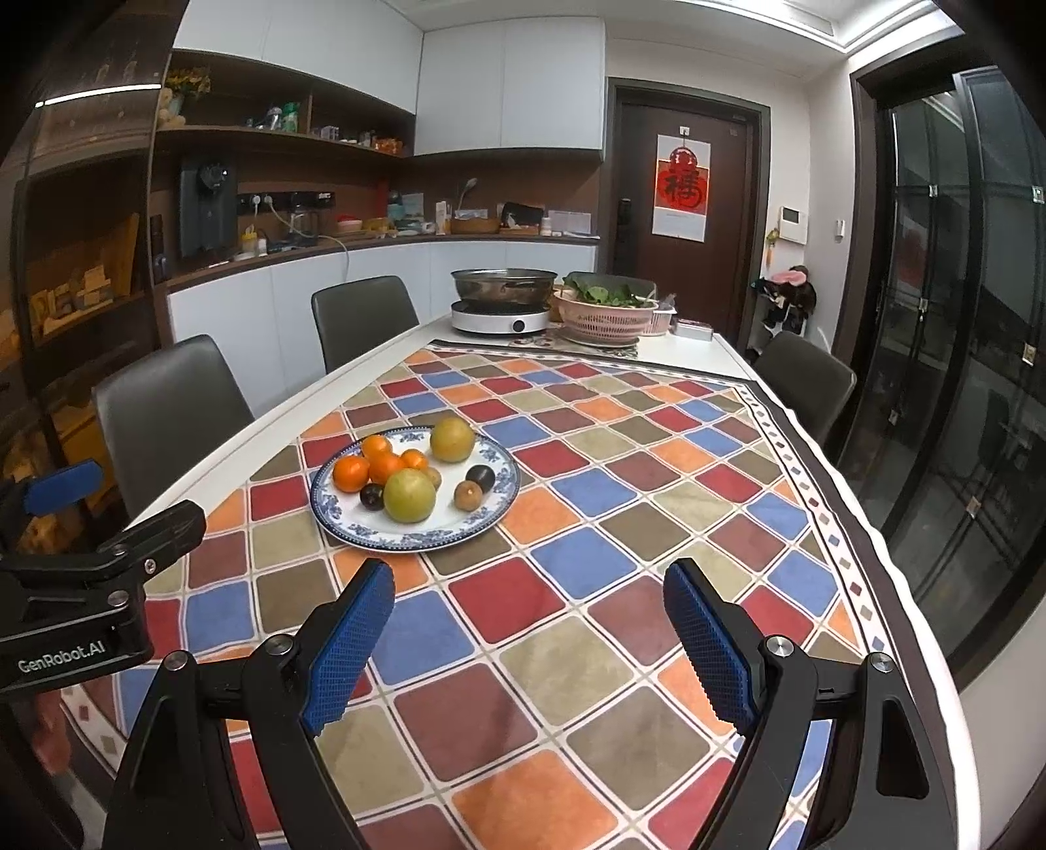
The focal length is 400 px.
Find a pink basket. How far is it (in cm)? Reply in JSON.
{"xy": [601, 323], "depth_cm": 83.7}
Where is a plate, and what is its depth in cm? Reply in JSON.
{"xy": [339, 512], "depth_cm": 35.2}
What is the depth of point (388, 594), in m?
0.11
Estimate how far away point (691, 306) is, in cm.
227.3
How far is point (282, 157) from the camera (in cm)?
116.4
